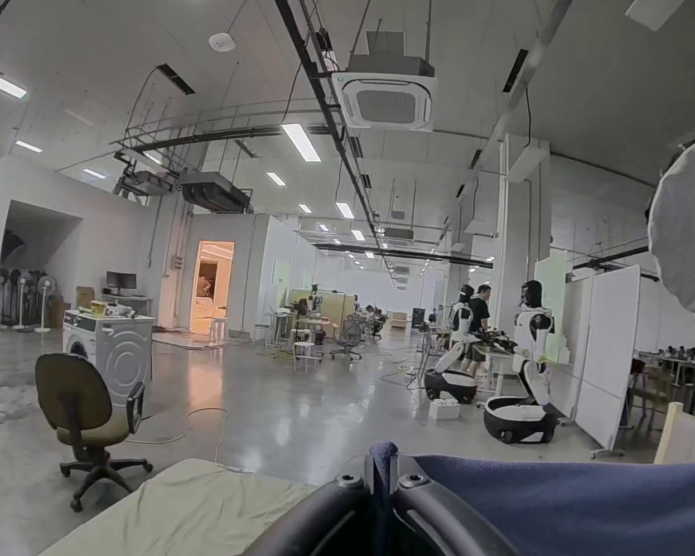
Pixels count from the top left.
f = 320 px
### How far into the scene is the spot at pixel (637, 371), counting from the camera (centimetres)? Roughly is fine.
Looks like 260 centimetres.

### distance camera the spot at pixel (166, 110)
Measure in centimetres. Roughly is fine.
The depth is 621 centimetres.

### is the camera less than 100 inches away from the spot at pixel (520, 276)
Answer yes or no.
No

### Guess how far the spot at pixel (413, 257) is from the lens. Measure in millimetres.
Depth: 7663 millimetres.

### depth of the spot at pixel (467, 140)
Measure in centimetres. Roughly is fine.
632 centimetres.

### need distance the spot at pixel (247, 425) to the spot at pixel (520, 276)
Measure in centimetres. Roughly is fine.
approx 537 centimetres

